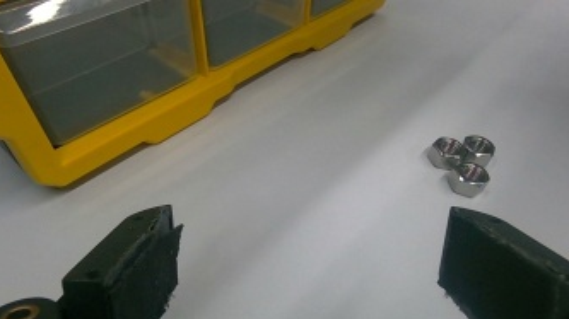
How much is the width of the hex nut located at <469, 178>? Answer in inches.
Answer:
0.9 inches
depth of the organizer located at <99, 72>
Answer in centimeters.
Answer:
21.9 centimeters
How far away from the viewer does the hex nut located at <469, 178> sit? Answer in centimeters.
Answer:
23.9 centimeters
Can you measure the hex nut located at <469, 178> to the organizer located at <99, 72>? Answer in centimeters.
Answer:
23.8 centimeters
